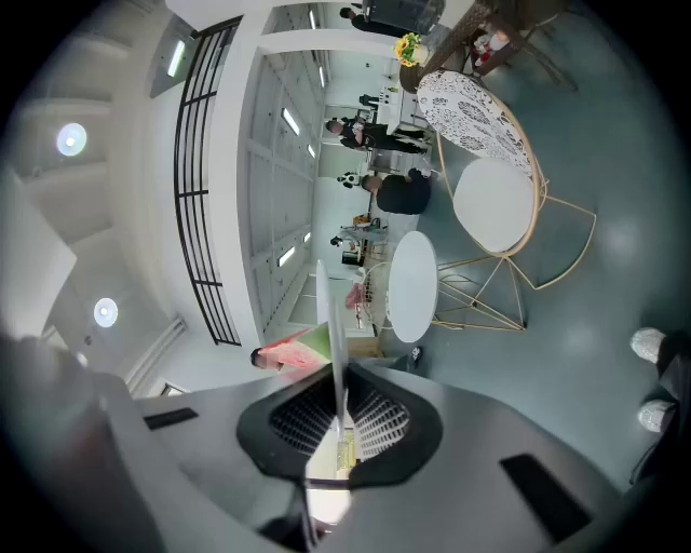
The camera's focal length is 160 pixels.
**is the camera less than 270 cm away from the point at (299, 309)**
No

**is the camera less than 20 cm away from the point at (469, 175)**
No

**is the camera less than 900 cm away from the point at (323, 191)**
Yes

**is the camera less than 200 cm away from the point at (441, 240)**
Yes

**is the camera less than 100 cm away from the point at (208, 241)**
No

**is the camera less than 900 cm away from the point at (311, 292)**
Yes

